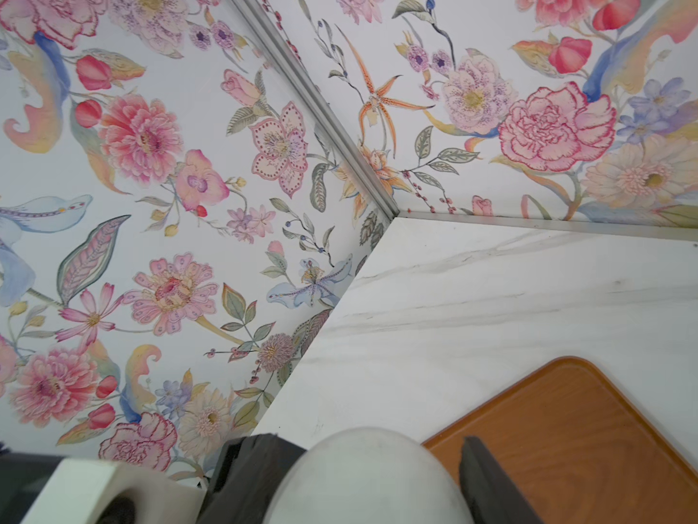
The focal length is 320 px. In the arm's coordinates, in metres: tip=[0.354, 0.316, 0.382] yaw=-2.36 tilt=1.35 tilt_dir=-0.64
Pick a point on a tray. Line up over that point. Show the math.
Tray: pixel (632, 511)
Where the gripper would land: (371, 461)
Error right in the picture ≈ 0.065 m
Error up in the picture ≈ 0.055 m, after correcting for the viewing angle (in raw pixels, the point is below the landing spot)
Picture right, in the arm's axes = (cos(yaw), sin(yaw)) = (cos(-2.36), sin(-2.36)) = (-0.710, -0.704)
Picture up, in the arm's axes = (-sin(yaw), cos(yaw)) = (0.704, -0.710)
Move = error right * picture right + error up * picture up = 0.065 * (-0.710, -0.704) + 0.055 * (0.704, -0.710) = (-0.007, -0.085) m
Target = tip + move = (0.354, 0.316) + (-0.007, -0.085) = (0.347, 0.231) m
Distance to move = sqrt((-0.007)^2 + (-0.085)^2) = 0.085 m
Lined up to begin with (within 0.02 m)? 0.085 >= 0.02, so no
